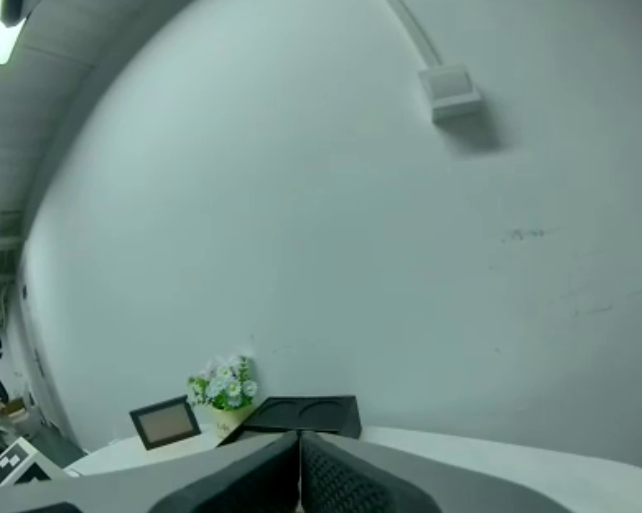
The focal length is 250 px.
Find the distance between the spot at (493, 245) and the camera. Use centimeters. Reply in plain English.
The z-distance from the camera to the spot at (493, 245) is 37.1 centimeters.
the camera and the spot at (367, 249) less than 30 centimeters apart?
no
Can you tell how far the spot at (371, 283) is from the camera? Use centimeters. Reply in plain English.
The spot at (371, 283) lies at roughly 44.2 centimeters from the camera.
